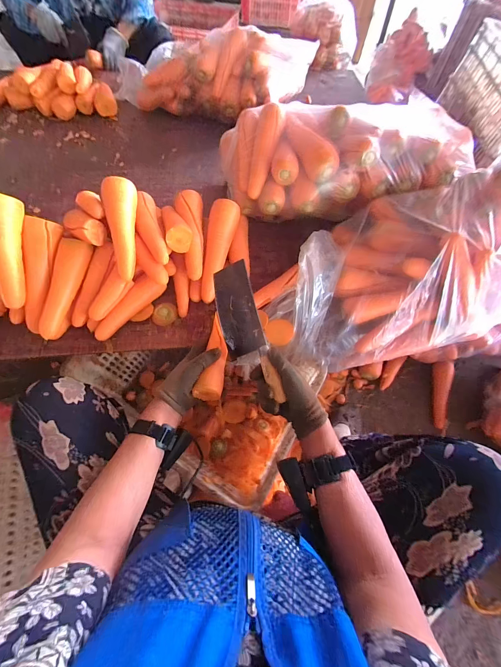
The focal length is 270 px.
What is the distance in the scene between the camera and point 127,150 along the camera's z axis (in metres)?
0.821

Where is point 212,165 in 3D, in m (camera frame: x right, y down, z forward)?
(-0.111, -0.486, 0.789)

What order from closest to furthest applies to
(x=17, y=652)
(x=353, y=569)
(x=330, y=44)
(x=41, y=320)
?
(x=17, y=652)
(x=353, y=569)
(x=41, y=320)
(x=330, y=44)

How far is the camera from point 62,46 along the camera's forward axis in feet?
3.277

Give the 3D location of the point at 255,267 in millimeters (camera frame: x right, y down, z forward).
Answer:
(12, -156, 648)

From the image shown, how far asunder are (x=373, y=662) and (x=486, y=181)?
2.274ft

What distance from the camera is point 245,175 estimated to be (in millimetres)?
585

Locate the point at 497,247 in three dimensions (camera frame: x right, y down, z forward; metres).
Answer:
(0.404, -0.141, 0.447)

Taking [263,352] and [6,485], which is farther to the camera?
[6,485]

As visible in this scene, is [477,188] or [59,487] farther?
[477,188]

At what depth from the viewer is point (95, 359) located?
670 millimetres

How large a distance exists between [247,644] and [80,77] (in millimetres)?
1360

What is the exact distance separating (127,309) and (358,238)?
499 mm

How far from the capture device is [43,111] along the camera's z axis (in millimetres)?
846

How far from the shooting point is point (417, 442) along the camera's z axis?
1.462 feet

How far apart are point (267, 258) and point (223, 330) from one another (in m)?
0.244

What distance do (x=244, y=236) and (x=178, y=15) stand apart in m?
1.796

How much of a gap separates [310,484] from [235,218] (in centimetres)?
52.2

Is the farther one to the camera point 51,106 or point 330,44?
point 330,44

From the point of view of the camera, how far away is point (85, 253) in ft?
1.754

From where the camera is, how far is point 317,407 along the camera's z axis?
43.5cm

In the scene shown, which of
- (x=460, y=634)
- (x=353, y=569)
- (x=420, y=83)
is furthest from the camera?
(x=420, y=83)

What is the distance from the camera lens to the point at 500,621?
0.640m
